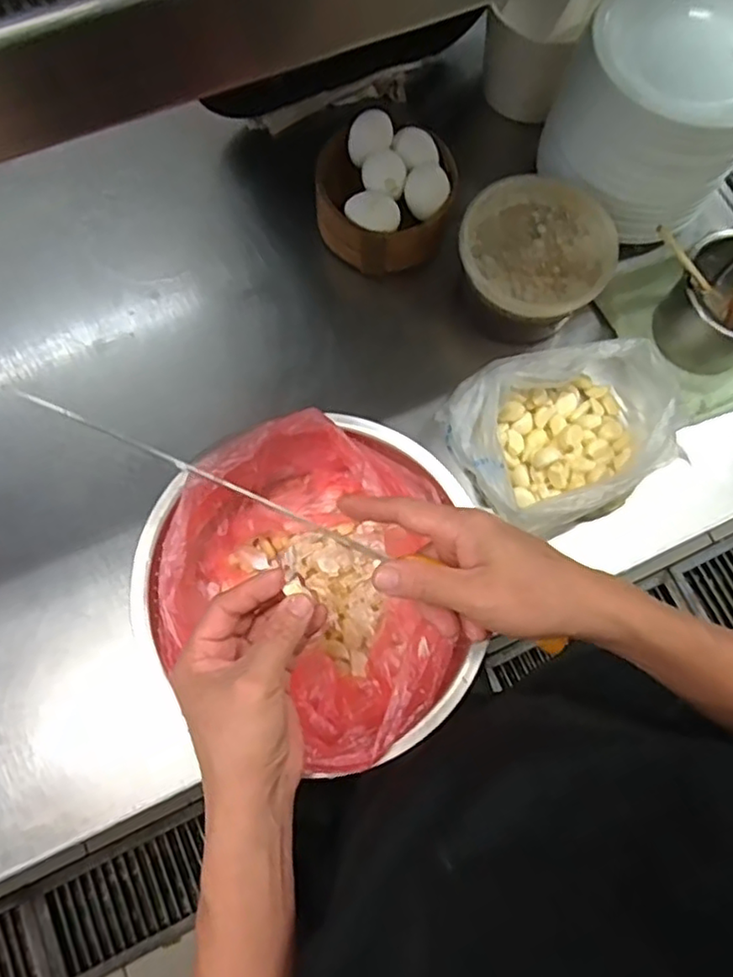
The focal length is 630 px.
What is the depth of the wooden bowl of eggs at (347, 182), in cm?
67.0
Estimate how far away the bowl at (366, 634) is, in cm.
51.7
